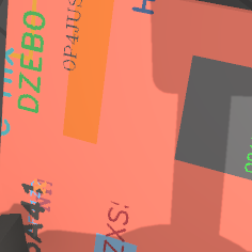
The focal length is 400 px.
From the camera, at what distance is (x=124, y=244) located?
0.14 meters

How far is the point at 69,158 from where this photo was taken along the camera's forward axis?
14.4 cm

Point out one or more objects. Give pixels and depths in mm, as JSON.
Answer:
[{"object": "box", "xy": [170, 165], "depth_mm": 129}]

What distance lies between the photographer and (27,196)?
15.6cm

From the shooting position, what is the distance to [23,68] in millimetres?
144

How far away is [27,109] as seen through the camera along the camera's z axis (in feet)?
0.48
